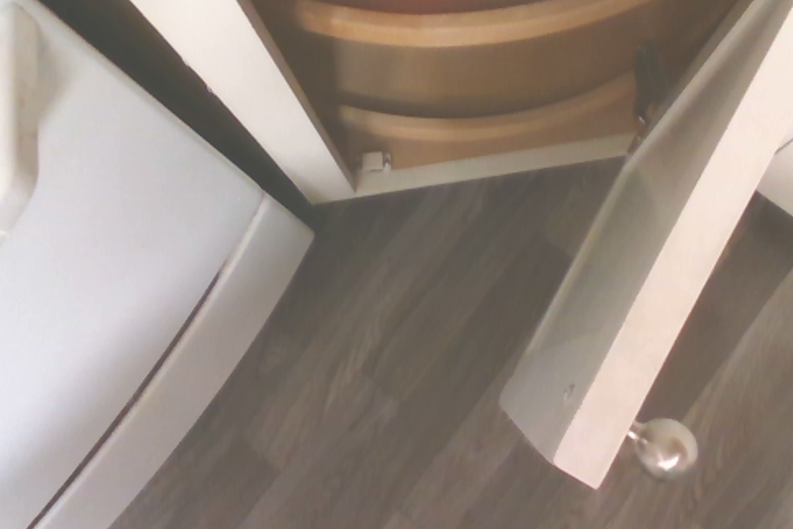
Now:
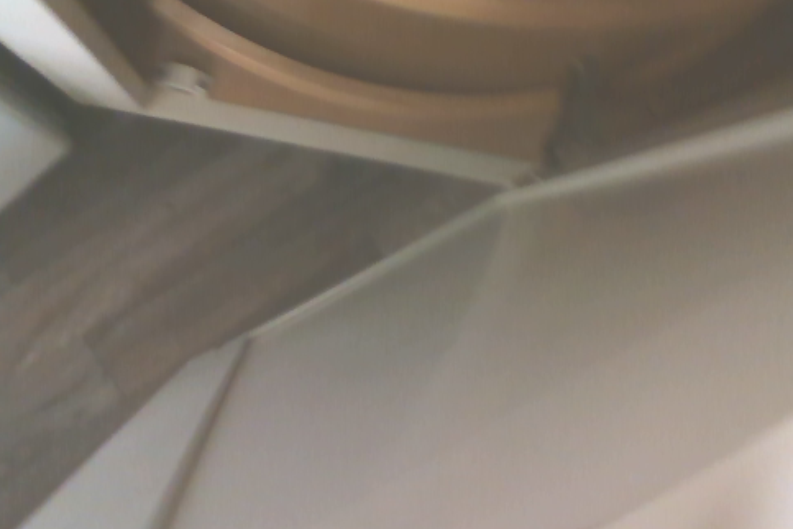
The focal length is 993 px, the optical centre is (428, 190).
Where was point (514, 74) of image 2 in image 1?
[598, 75]
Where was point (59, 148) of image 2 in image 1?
[310, 239]
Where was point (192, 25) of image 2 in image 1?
[371, 120]
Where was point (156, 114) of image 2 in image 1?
[363, 193]
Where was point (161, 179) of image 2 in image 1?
[377, 242]
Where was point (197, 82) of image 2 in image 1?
[384, 161]
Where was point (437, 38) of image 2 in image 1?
[535, 70]
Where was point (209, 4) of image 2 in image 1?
[375, 104]
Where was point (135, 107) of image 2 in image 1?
[349, 192]
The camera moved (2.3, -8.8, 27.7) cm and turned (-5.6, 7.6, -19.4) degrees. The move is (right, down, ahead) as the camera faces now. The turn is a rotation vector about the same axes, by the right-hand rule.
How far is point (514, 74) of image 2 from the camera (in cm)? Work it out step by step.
In image 1: (598, 75)
Lens distortion: small
Corrected for the turn = (598, 75) rotated by (5.6, -7.6, 19.4) degrees = (513, 21)
Disparity in y = 21 − 74 = -53 px
Pixels from centre = 21 − 190 = -169 px
Depth = (focal length × move down − pixels from centre × move ahead) / disparity = (993 × (-8.8) − (-169) × 27.7) / (-53) = (-8738.4 − (-4681.3)) / (-53) = -4057.1 / (-53) = 76.5 cm
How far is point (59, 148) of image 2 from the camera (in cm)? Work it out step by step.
In image 1: (310, 239)
Lens distortion: small
Corrected for the turn = (310, 239) rotated by (5.6, -7.6, 19.4) degrees = (182, 78)
Disparity in x = 182 − 59 = 123 px
Pixels from centre = 182 − 428 = -246 px
Depth = (focal length × move right − pixels from centre × move ahead) / disparity = (993 × 2.3 − (-246) × 27.7) / 123 = (2283.9 − (-6814.2)) / 123 = 9098.1 / 123 = 74.0 cm
